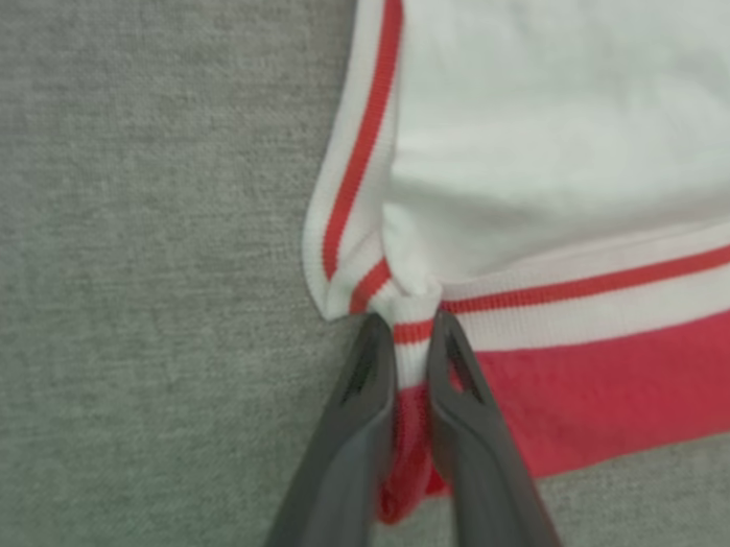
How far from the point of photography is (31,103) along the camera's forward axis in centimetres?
8.8

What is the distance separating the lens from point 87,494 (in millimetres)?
89

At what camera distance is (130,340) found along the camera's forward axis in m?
0.090

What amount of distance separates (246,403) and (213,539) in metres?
0.026

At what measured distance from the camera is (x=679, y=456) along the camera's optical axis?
0.346 feet

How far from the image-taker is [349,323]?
0.094 meters

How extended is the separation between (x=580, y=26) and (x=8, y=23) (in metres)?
0.103

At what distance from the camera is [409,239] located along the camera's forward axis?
97 mm

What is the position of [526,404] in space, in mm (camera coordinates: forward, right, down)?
(102, 33, 27)

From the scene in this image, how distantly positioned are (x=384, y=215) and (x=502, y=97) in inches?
1.29

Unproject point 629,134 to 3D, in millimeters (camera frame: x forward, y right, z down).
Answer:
(101, 54, -28)

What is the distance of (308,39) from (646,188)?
0.072 metres

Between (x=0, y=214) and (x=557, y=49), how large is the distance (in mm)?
105

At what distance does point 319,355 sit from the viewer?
9.3cm

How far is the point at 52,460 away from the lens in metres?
0.089

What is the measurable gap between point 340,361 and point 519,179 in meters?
0.048

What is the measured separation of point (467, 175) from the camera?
0.095m

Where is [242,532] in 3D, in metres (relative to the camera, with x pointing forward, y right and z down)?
(0.093, -0.022, 0.048)
